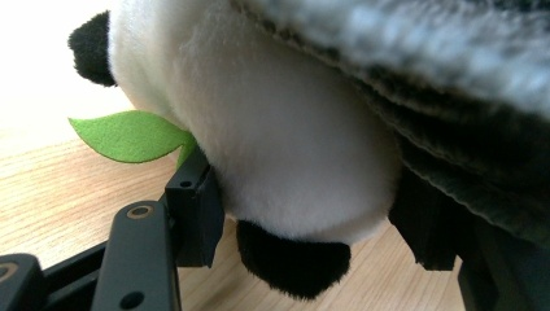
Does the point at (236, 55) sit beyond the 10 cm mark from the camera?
No.
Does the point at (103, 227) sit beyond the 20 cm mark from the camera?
No.
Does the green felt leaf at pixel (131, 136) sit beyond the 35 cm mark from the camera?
No.
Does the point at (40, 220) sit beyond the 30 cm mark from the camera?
No.
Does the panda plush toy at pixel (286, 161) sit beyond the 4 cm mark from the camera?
Yes.
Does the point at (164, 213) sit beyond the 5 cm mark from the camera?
Yes.
